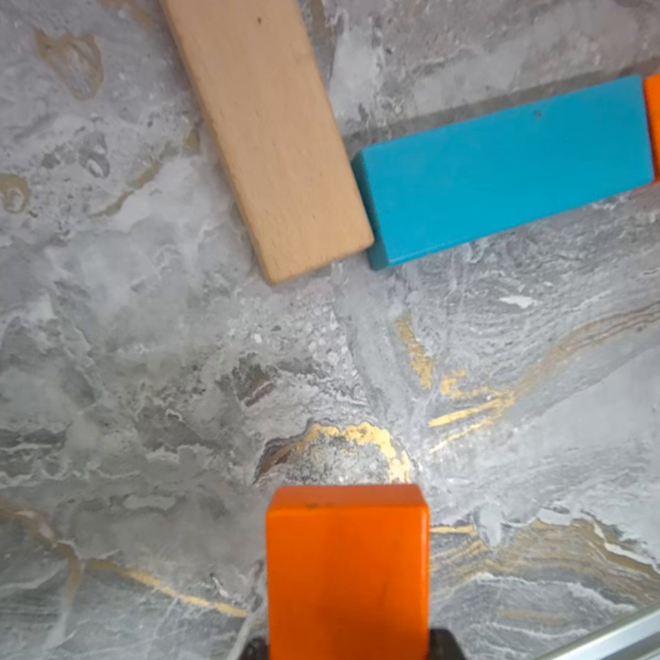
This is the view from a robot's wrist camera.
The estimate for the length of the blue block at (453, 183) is 0.099 metres.
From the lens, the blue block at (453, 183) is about 0.150 metres away.
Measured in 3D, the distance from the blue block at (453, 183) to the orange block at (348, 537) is 0.116 metres.
